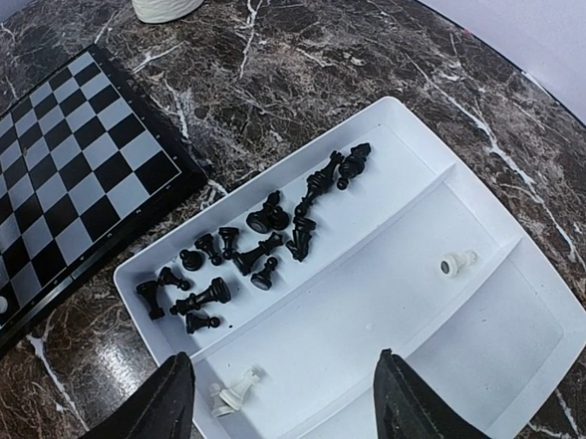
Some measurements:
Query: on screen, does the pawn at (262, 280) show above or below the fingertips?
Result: The pawn at (262, 280) appears above the fingertips in the camera image.
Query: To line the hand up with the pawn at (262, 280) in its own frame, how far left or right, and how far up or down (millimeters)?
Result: The in-plane displacement from the gripper axis to the pawn at (262, 280) amounts to 15 millimeters to the left and 63 millimeters down.
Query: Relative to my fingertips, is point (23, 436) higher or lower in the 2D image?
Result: Point (23, 436) is lower in the 2D image.
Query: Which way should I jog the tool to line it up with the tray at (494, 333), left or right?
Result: The answer is right.
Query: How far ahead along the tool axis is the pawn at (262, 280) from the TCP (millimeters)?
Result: 124 millimeters.
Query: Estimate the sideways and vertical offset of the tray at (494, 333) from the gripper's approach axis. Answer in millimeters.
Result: The alignment correction needed for the tray at (494, 333) in the gripper frame is 163 millimeters to the right and 98 millimeters down.
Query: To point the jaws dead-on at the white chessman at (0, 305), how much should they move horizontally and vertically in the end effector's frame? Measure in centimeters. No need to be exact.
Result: Move the gripper 25 centimeters to the left and 9 centimeters down.
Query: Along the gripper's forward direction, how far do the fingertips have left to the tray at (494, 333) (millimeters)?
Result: Estimated 88 millimeters.
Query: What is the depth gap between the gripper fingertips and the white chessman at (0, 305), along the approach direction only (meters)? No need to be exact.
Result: Around 0.10 meters forward.
